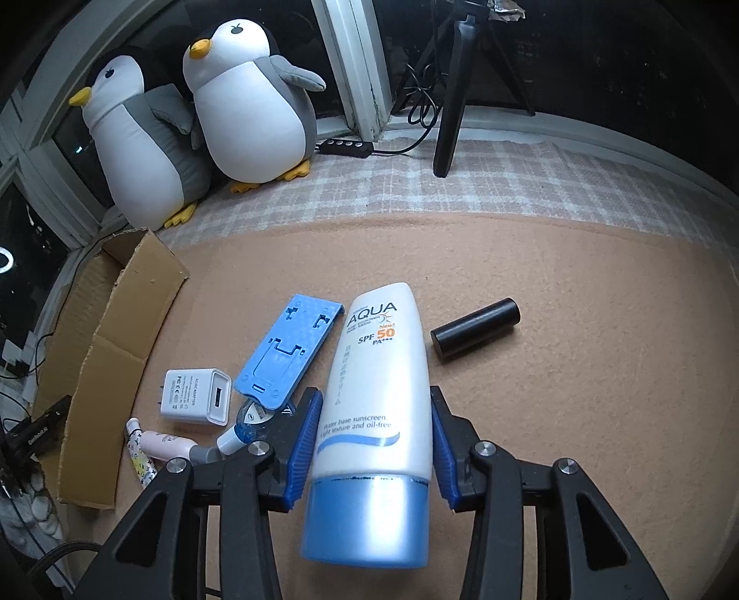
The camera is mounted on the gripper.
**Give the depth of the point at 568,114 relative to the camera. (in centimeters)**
24.4 cm

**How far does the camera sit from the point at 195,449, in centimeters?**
14.1 cm

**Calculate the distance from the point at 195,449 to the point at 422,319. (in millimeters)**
165 mm

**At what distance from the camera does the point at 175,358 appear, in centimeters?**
19.4 cm

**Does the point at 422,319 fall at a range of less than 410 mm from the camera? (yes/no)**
yes

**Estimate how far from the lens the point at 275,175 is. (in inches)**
10.8 in

